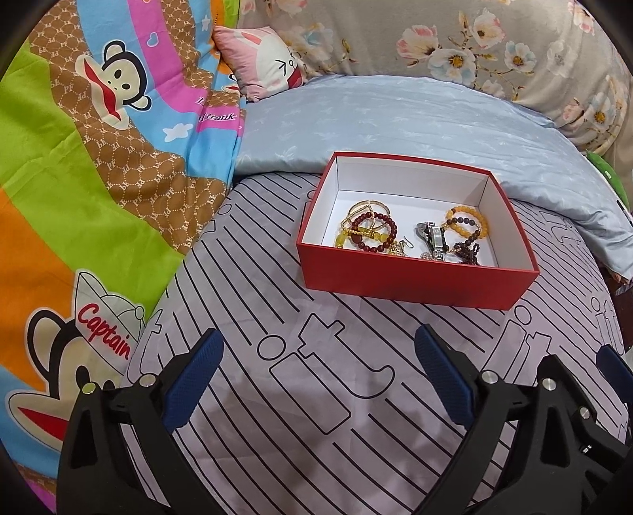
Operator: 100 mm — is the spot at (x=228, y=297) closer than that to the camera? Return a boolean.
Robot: False
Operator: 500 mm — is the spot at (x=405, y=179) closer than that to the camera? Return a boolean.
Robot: True
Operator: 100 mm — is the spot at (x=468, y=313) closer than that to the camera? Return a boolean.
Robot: False
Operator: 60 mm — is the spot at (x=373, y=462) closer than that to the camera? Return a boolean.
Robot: False
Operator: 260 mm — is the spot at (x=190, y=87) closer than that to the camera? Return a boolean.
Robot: False
